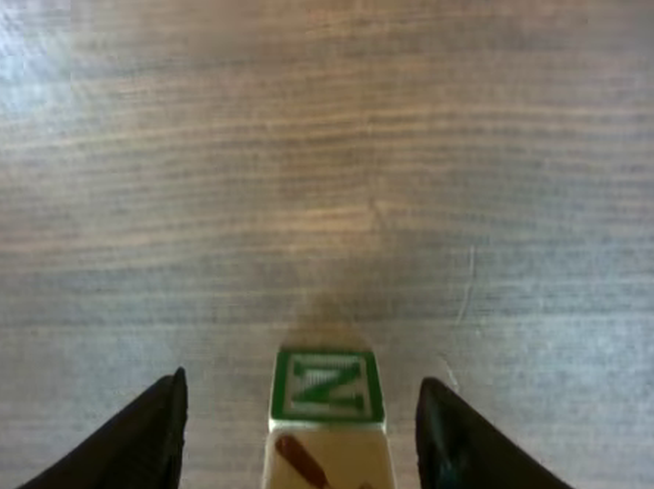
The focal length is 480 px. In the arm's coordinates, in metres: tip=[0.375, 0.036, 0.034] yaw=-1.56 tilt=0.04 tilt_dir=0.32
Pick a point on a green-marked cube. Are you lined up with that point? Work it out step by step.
Green-marked cube: at (327, 385)
Going straight down, the gripper lands at: (303, 287)
Gap right in the picture: about 0.007 m
Gap up in the picture: about -0.020 m
Picture right, in the arm's axes = (cos(yaw), sin(yaw)) = (cos(-1.56), sin(-1.56)) = (0.011, -1.000)
Picture up, in the arm's axes = (-sin(yaw), cos(yaw)) = (1.000, 0.011)
Move = gap right * picture right + gap up * picture up = 0.007 * (0.011, -1.000) + (-0.020) * (1.000, 0.011) = (-0.020, -0.007) m
New position = tip + move = (0.375, 0.036) + (-0.020, -0.007) = (0.355, 0.029) m
Distance to move = sqrt((-0.020)^2 + (-0.007)^2) = 0.021 m
Lined up (within 0.02 m)? 0.021 >= 0.02, so no
